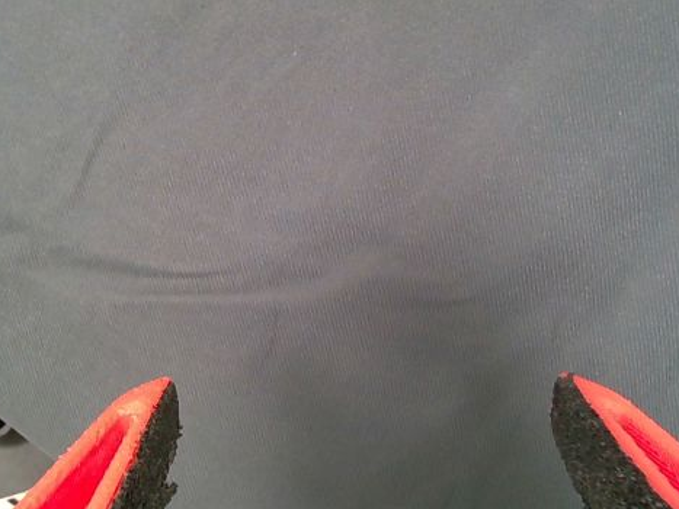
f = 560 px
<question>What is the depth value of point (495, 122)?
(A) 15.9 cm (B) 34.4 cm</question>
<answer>A</answer>
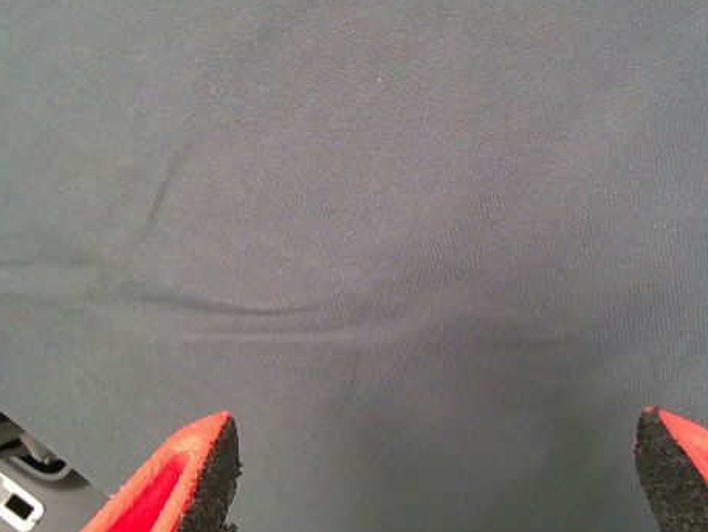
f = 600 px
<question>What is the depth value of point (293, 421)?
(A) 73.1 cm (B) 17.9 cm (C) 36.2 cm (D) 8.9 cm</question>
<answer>B</answer>
